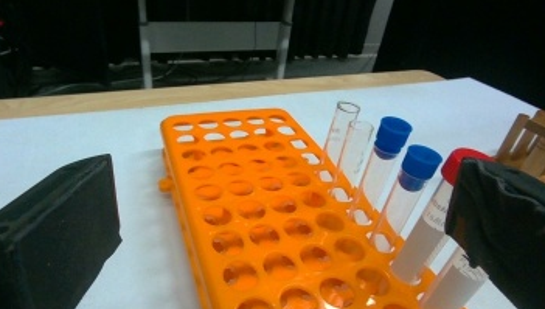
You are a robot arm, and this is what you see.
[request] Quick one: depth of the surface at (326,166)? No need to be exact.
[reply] 248 millimetres
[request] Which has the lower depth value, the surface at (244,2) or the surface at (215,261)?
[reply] The surface at (215,261)
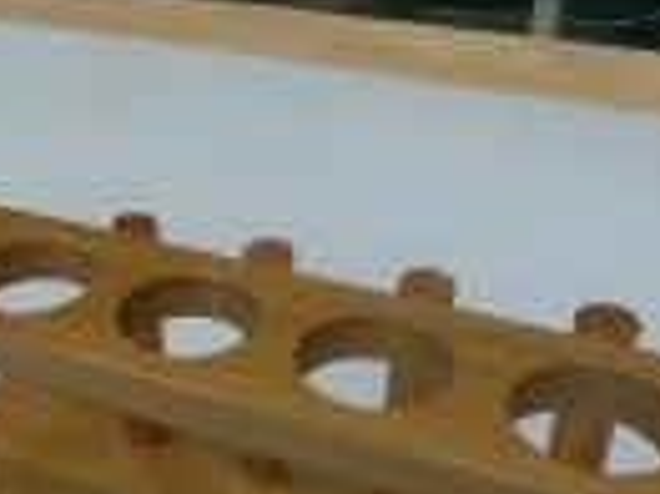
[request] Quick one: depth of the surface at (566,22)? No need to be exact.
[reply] 1950 millimetres
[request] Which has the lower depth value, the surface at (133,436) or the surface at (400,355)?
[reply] The surface at (400,355)
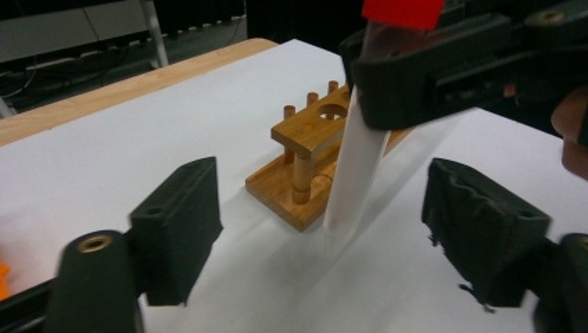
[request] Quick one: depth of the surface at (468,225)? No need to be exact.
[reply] 77 millimetres
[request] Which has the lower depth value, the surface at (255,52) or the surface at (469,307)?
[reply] The surface at (469,307)
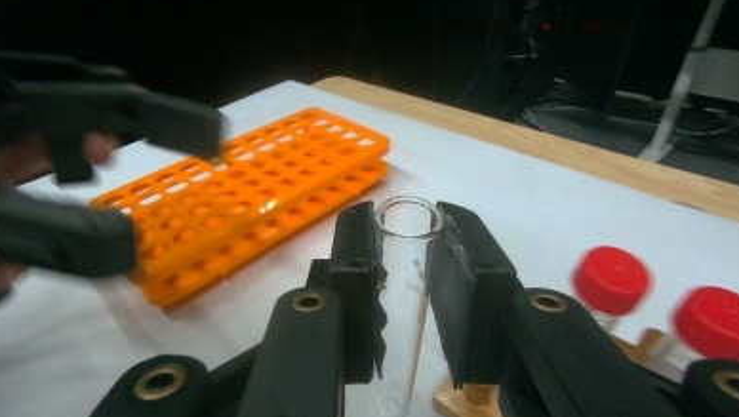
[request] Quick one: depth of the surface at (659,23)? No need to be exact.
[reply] 1678 millimetres
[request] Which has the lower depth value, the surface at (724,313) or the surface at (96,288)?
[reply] The surface at (724,313)
